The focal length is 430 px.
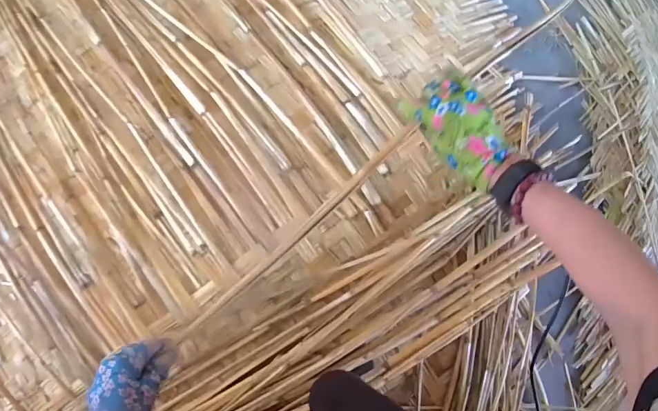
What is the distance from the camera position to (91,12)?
2.069 ft

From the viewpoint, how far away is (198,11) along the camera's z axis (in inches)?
26.08

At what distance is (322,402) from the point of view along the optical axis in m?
0.444

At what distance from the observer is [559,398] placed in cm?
65.7

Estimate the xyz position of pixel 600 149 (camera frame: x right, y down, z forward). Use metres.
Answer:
(0.573, -0.146, 0.756)

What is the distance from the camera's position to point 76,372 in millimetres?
523

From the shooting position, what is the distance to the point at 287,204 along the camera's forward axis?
2.025 feet

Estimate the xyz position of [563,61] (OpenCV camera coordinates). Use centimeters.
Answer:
(51.9, -33.8, 79.3)

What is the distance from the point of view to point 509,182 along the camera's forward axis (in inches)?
15.08

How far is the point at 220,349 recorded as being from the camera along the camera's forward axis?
565 mm

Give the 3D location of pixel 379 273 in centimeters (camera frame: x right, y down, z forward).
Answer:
(7.4, 9.6, 60.7)

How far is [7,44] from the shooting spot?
0.598m
